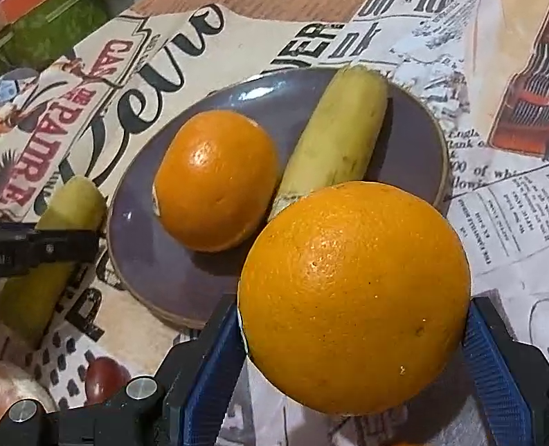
The point at column 453, row 361 — depth?
Answer: about 15.2 cm
In terms of depth, which comes first from the camera: the point at column 223, row 200 or the point at column 84, row 291?
Answer: the point at column 223, row 200
what's the real distance the point at column 527, row 442 to the point at column 161, row 181
Answer: about 17.3 cm
